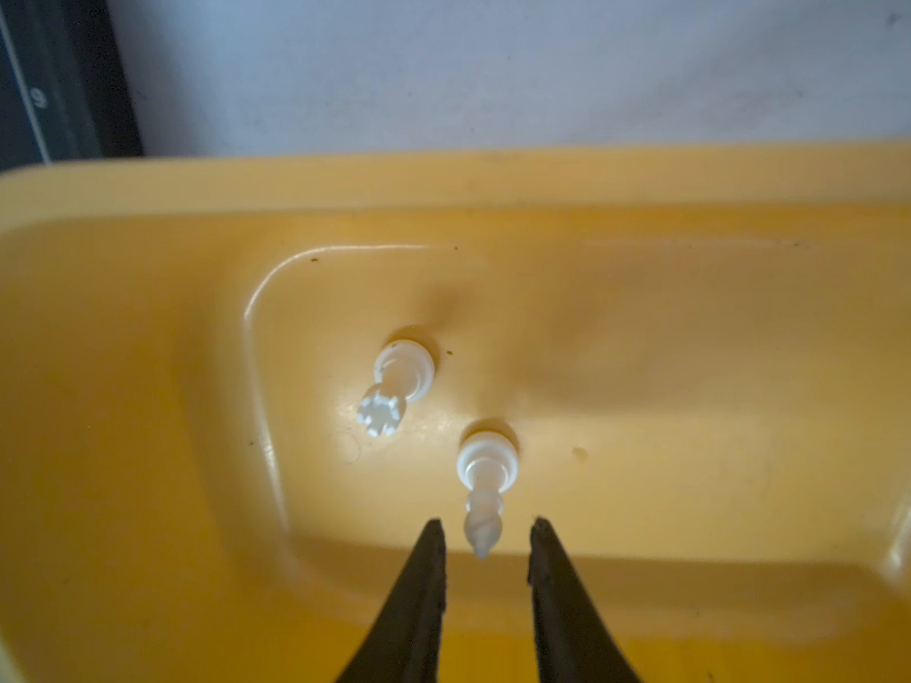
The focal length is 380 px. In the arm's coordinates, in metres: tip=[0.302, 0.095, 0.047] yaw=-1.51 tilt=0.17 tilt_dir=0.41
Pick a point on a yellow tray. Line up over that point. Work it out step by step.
Yellow tray: at (746, 333)
Going straight down, the gripper lands at: (479, 542)
Gap right in the image ~ 0.075 m
Gap up in the image ~ 0.041 m
Image right, in the arm's axes = (cos(yaw), sin(yaw)) = (cos(-1.51), sin(-1.51)) = (0.061, -0.998)
Image up, in the arm's axes = (-sin(yaw), cos(yaw)) = (0.998, 0.061)
Move = gap right * image right + gap up * image up = 0.075 * (0.061, -0.998) + 0.041 * (0.998, 0.061) = (0.045, -0.072) m
Goal = tip + move = (0.302, 0.095) + (0.045, -0.072) = (0.347, 0.023) m
Length of the move = sqrt(0.045**2 + (-0.072)**2) = 0.085 m
Already lined up (within 0.02 m)? 0.085 >= 0.02, so no
